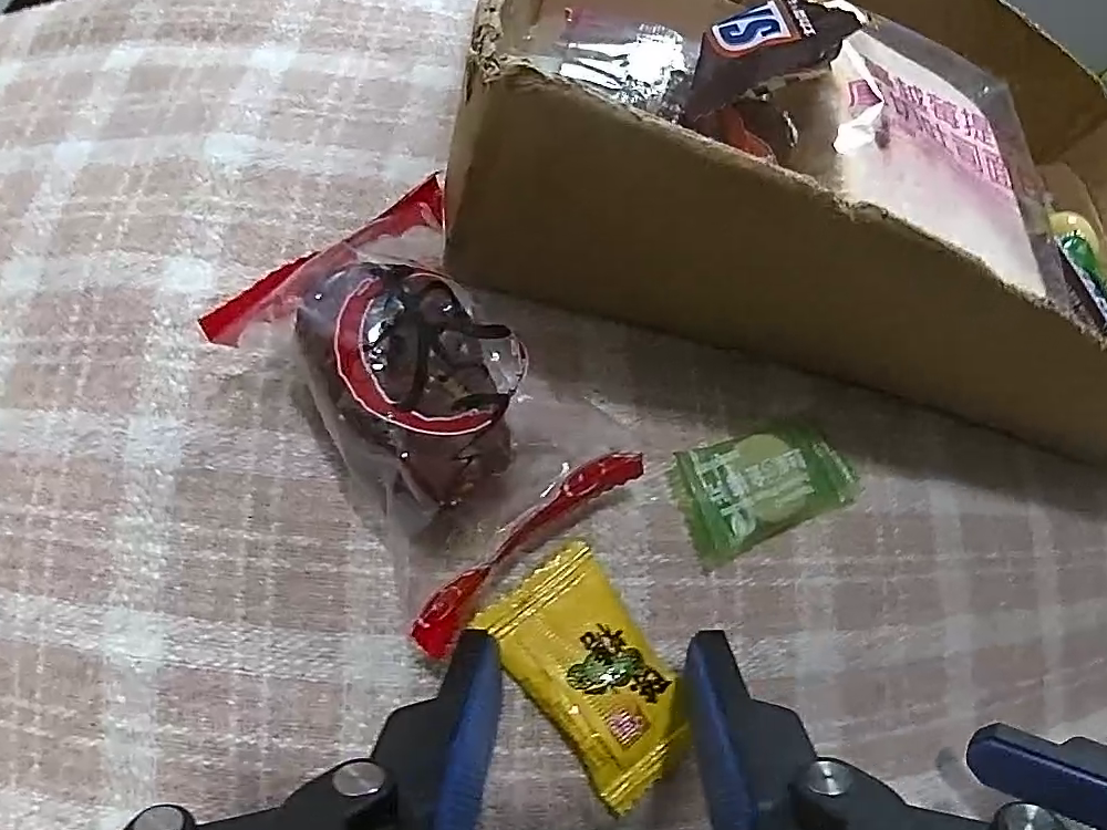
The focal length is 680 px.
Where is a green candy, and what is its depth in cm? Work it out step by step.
Location: (763, 485)
Opposite edges: (748, 435), (782, 532)
Apparent span = √((782 - 748)² + (532 - 435)²) = 103 px
Real span ≈ 2.4 cm
Distance = focal length · real span / apparent span = 680 · 2.4 / 103 = 15.8 cm
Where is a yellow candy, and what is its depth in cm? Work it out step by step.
Location: (580, 670)
Opposite edges: (544, 715), (646, 639)
Apparent span = √((646 - 544)² + (715 - 639)²) = 127 px
Real span ≈ 2.5 cm
Distance = focal length · real span / apparent span = 680 · 2.5 / 127 = 13.4 cm
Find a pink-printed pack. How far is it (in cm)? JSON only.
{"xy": [929, 147], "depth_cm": 16.2}
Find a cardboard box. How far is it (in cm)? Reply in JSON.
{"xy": [718, 258], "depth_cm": 12.4}
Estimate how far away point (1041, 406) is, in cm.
16.4
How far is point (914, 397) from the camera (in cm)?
17.5
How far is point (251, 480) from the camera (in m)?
0.122
